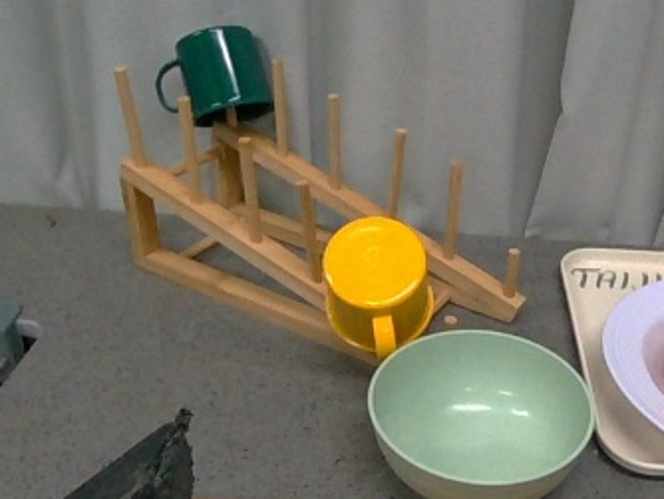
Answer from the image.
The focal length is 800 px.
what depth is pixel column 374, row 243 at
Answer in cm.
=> 52.1cm
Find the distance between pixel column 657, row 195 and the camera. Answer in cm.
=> 72.2cm
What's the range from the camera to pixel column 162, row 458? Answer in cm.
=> 9.1cm
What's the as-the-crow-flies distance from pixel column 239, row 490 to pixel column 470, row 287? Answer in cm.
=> 25.6cm
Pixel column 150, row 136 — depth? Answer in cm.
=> 77.0cm
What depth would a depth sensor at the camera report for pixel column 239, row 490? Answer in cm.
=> 48.6cm
